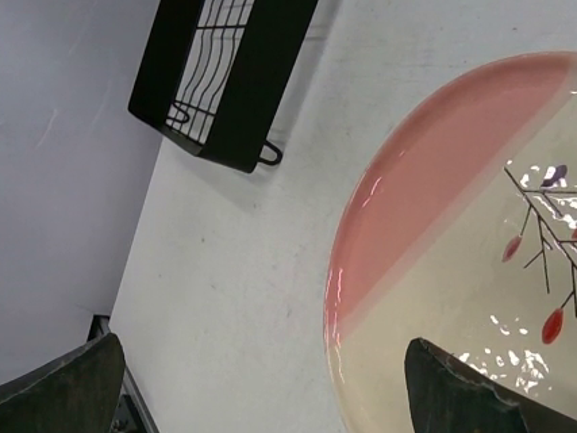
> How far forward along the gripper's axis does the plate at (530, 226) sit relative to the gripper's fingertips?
8.1 cm
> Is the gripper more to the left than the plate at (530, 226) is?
Yes
